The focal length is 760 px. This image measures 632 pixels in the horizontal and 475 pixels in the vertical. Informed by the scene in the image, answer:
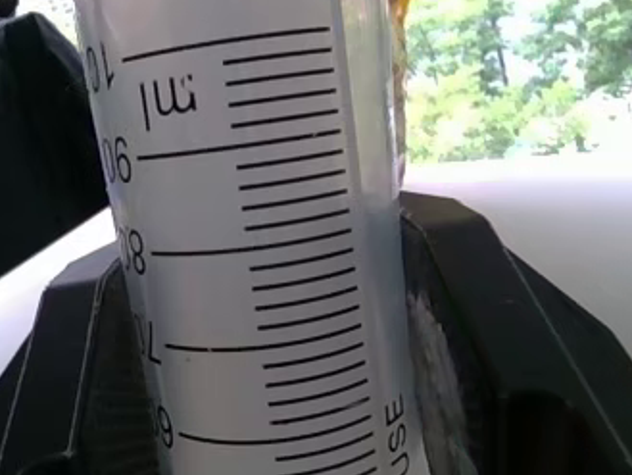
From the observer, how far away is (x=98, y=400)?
0.069 m

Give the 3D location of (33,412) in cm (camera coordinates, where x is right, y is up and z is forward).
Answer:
(-2.5, -1.6, 6.5)

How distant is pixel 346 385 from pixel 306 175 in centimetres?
2.4

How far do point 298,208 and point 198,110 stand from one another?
1.4 centimetres

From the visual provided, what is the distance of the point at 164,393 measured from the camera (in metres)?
0.086

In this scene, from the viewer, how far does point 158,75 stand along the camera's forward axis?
77 mm

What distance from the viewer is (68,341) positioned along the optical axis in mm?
75

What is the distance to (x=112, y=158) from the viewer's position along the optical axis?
0.084 m

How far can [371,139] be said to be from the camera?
3.21 inches

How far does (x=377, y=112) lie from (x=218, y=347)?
1.19 inches

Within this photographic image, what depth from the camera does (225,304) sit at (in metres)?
0.080

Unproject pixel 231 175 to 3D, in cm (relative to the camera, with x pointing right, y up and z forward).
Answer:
(-0.9, 0.6, 7.7)

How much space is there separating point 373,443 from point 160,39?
0.051 meters

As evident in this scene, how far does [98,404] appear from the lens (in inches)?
2.70

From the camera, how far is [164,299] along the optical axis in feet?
0.271

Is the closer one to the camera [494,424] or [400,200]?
[494,424]

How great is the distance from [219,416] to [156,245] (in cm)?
2.0

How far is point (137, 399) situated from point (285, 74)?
0.127 feet

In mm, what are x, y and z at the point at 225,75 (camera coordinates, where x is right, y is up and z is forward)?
(-9, 16, 75)
